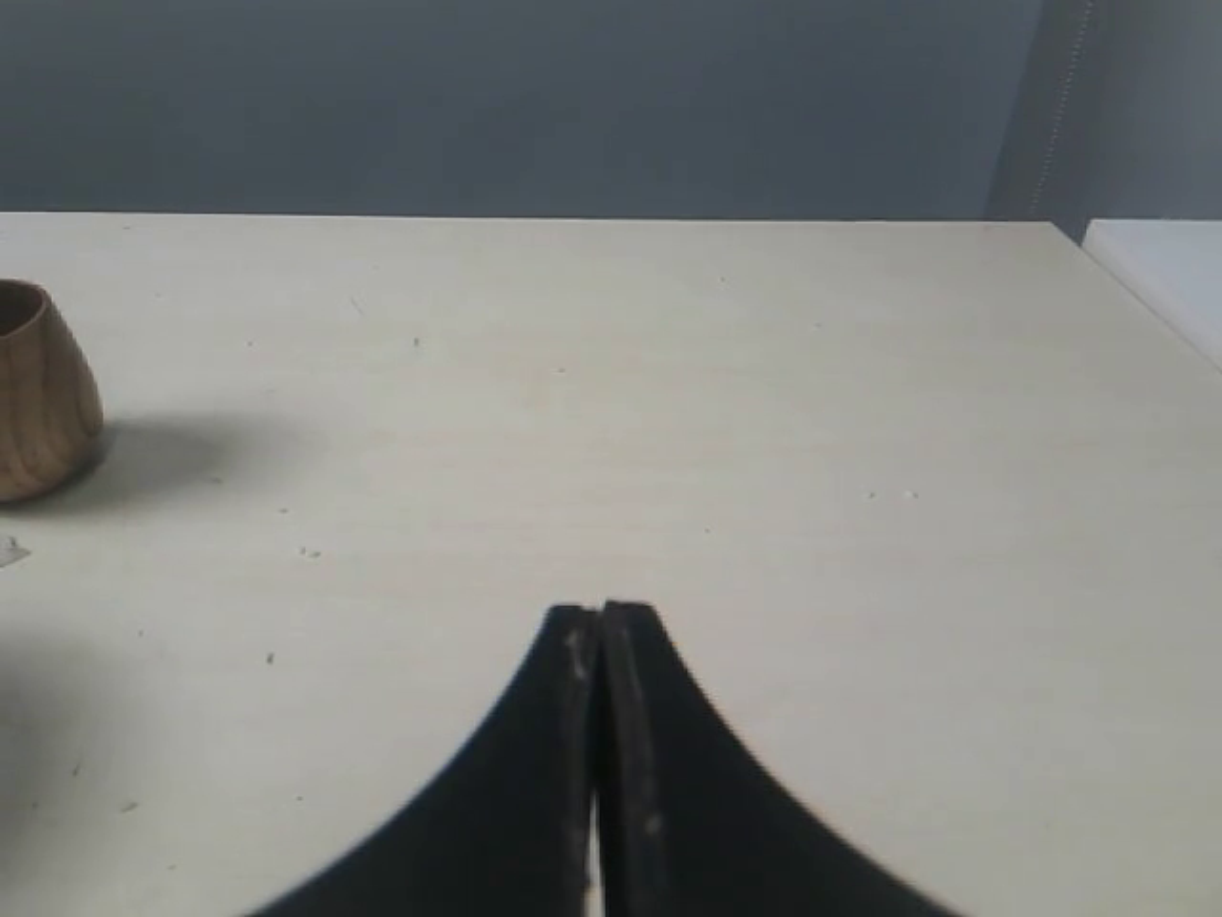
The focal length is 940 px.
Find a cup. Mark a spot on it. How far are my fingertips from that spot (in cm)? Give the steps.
Where the fingertips would meet: at (603, 669), depth ≈ 12.0 cm
Cup: at (48, 390), depth ≈ 38.1 cm
Ahead = object depth - fingertip depth = 38.1 - 12.0 = 26.1 cm
Right of the fingertips ≈ -22.4 cm
Down from the fingertips ≈ -4.3 cm
Distance = √(ahead² + right² + down²) = √(26.1² + (-22.4)² + (-4.3)²) = 34.7 cm
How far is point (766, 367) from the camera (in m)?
0.511
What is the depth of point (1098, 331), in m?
0.553
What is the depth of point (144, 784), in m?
0.297
